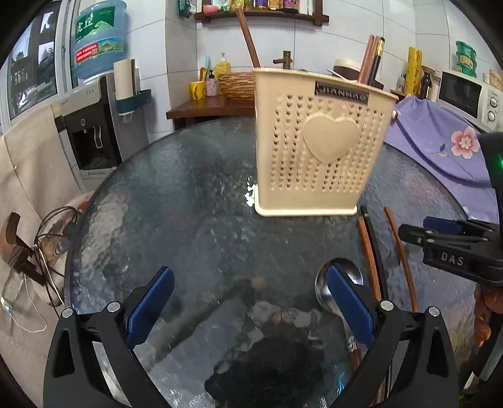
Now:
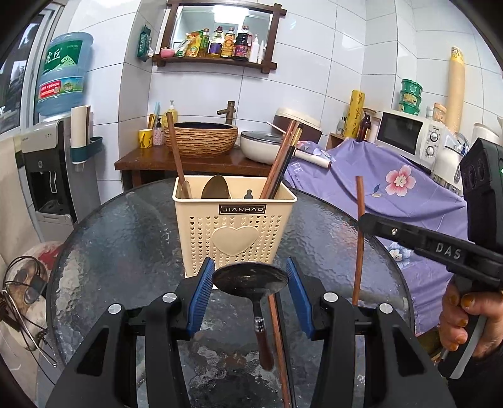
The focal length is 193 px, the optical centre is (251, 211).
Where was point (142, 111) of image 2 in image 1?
[191, 66]
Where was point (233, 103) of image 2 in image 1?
[288, 52]
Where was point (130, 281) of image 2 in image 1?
[181, 208]
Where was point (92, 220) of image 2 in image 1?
[139, 157]
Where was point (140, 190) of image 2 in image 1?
[194, 128]
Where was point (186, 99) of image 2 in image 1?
[238, 51]
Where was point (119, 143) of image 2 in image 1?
[169, 94]
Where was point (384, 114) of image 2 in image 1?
[444, 73]
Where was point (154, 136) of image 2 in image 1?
[207, 88]
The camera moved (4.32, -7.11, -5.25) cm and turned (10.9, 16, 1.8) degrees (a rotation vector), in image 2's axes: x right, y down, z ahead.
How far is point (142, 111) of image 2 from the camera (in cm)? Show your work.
In image 1: (191, 66)
Lens distortion: too large to triangulate
Estimated depth ~ 90.5 cm
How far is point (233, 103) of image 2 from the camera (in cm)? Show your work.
In image 1: (288, 52)
Lens distortion: too large to triangulate
Estimated depth ~ 100.4 cm
